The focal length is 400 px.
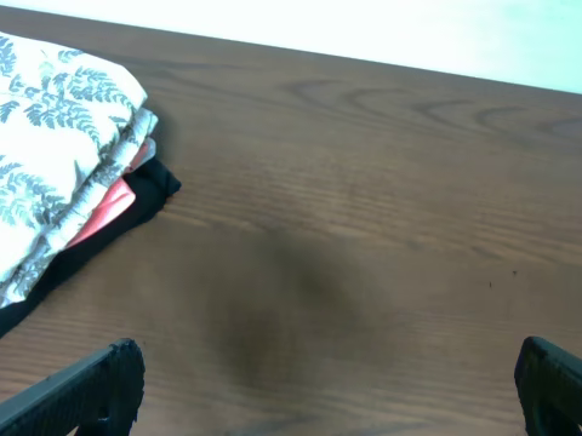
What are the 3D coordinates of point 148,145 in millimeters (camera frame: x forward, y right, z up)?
(423, -147, 75)

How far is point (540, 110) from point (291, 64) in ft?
1.318

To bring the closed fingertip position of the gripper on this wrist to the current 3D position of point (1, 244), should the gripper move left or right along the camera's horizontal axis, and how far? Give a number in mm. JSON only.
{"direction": "left", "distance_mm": 209}

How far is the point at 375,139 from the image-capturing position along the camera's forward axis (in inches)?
20.93

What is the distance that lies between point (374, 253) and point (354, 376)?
0.134 m

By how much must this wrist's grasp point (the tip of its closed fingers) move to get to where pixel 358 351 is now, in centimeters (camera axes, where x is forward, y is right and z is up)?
(27.7, 5.8, -9.4)

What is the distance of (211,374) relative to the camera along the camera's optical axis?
0.354 metres

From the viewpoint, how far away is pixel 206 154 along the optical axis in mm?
495

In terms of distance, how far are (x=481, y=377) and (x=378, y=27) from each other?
50.0 cm

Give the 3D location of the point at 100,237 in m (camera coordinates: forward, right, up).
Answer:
(0.398, -0.185, -0.020)

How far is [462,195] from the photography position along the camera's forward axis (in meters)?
0.487

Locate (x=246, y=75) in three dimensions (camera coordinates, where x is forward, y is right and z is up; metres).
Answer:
(0.586, -0.064, 0.209)

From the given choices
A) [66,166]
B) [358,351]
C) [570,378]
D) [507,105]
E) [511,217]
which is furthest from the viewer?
[507,105]

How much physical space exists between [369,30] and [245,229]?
37.9 centimetres

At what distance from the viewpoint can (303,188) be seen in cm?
47.6

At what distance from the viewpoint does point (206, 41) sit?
2.042 ft

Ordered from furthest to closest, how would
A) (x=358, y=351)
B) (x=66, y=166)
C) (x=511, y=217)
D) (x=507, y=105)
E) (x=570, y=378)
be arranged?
(x=507, y=105), (x=511, y=217), (x=358, y=351), (x=66, y=166), (x=570, y=378)

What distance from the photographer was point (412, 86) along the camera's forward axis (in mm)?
603

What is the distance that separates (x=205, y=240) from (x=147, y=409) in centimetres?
16.7

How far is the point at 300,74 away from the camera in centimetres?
59.7

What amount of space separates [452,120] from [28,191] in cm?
52.2

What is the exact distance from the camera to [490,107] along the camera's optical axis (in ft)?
1.933

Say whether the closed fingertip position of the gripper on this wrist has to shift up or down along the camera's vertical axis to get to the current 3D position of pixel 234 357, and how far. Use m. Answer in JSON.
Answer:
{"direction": "down", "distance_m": 0.094}

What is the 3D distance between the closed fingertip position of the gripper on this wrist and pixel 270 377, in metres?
0.283

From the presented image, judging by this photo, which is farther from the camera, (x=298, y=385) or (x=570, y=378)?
(x=298, y=385)

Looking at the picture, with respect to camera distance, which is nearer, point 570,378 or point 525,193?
point 570,378

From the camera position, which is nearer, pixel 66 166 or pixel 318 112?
pixel 66 166
